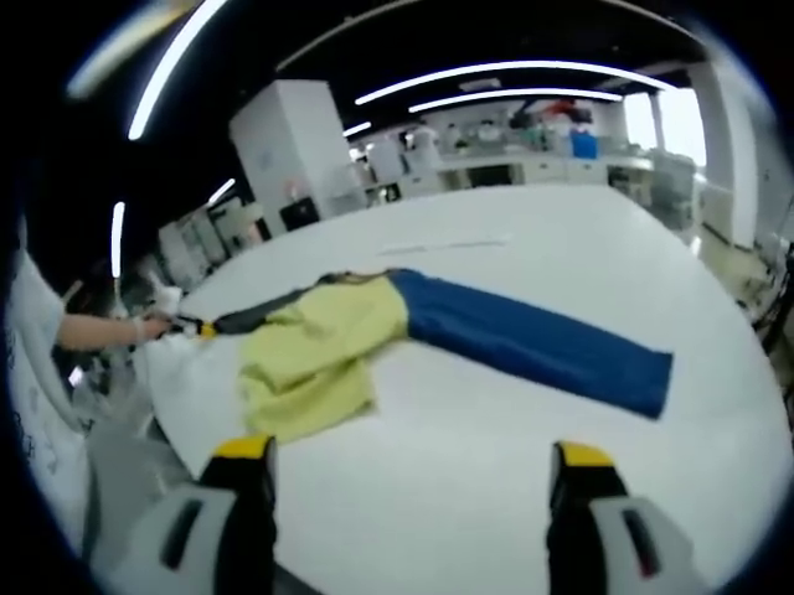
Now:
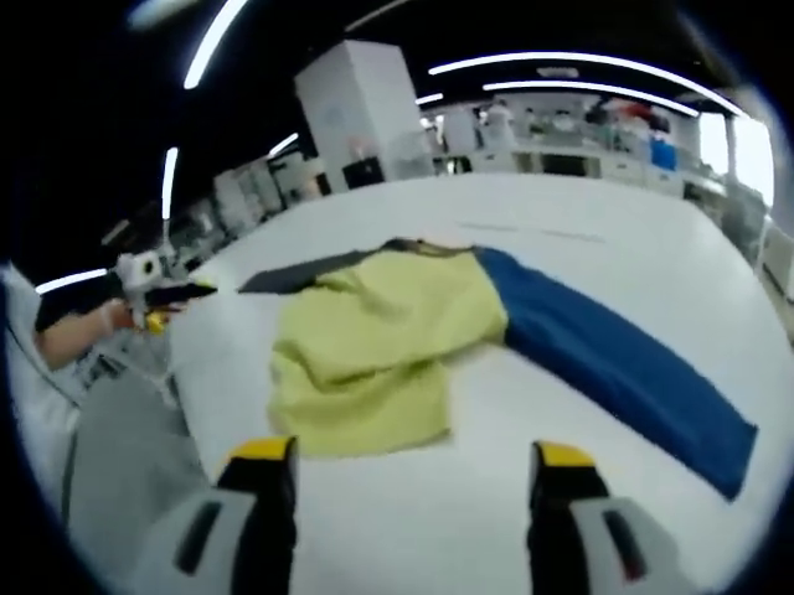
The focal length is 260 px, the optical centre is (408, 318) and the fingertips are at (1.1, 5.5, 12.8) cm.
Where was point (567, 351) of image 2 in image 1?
[456, 333]
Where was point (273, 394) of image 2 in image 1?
[244, 407]
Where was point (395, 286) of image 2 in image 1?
[325, 313]
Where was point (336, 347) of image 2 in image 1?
[286, 363]
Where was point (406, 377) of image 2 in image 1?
[338, 374]
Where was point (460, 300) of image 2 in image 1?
[373, 314]
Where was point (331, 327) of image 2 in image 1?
[282, 351]
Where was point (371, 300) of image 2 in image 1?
[308, 326]
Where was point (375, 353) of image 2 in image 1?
[312, 362]
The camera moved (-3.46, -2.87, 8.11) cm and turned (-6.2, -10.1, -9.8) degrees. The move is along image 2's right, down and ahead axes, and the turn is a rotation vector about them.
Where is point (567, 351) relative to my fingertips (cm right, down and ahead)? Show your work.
Same point in image 1: (456, 333)
Lens distortion: too large to triangulate
Estimated depth: about 19.3 cm
Right of the camera: about 13.7 cm
Down from the camera: about 2.8 cm
Offset = (right, down, depth) - fingertips = (13.7, 2.8, 19.3) - (1.1, 5.5, 12.8) = (12.6, -2.7, 6.5) cm
Would the fingertips close on that exact spot? no
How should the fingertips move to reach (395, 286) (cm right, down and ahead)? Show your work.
Same point in image 1: (325, 313)
Lens distortion: too large to triangulate
Estimated depth: about 30.9 cm
Right of the camera = (x - centre x) * depth / focal length = (395 - 408) * 30.9 / 260 = -1.5 cm
Down from the camera = (y - centre y) * depth / focal length = (286 - 318) * 30.9 / 260 = -3.8 cm
Offset = (right, down, depth) - fingertips = (-1.5, -3.8, 30.9) - (1.1, 5.5, 12.8) = (-2.6, -9.3, 18.1) cm
Would the fingertips close on that exact spot? no
